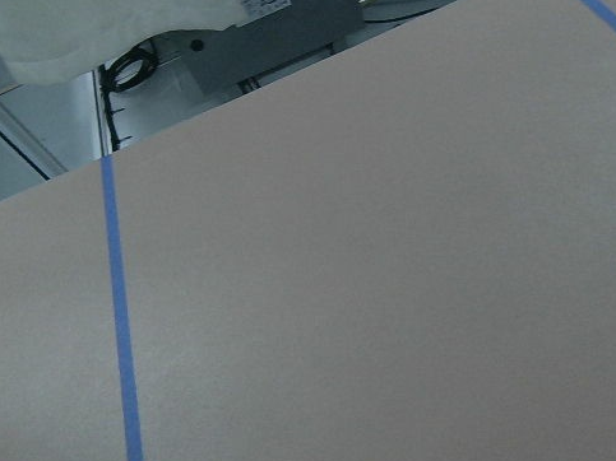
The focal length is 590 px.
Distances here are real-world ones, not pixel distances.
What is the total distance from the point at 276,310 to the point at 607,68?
0.919 ft

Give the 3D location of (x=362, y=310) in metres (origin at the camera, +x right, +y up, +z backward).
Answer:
(0.033, -0.048, -0.360)

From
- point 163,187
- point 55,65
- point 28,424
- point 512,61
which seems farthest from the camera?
point 55,65

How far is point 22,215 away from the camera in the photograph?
1.650ft

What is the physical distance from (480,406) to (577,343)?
0.060 meters

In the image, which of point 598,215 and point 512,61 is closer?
point 598,215

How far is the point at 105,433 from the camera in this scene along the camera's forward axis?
0.361 metres

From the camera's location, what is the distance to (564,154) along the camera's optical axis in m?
0.382

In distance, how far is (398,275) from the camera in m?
0.367

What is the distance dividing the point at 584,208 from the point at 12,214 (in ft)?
1.471

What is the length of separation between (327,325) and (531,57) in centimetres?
25.0

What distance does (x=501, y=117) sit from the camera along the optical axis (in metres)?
0.413

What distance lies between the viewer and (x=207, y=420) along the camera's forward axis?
1.139ft

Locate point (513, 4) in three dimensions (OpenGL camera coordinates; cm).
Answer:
(16.4, 18.1, -47.5)

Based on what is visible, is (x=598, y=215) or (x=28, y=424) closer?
(x=598, y=215)

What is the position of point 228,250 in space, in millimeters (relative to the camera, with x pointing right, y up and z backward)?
(-56, -14, -416)

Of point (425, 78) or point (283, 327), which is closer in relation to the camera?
point (283, 327)

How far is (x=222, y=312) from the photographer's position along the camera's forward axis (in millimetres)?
388

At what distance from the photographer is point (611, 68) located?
41.1cm

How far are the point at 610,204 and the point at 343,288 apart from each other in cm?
16.4

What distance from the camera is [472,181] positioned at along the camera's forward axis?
15.36 inches

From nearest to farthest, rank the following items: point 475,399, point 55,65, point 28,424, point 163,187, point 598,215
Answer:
point 475,399
point 598,215
point 28,424
point 163,187
point 55,65

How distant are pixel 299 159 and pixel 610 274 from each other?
0.221 m
